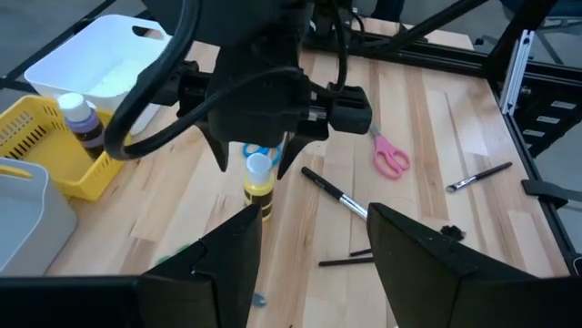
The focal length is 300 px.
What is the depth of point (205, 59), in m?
0.569
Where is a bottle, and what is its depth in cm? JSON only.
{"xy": [82, 118], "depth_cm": 33.6}
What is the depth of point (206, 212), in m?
0.368
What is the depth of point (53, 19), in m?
2.180
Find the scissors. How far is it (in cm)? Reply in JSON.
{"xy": [386, 151], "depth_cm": 45.3}
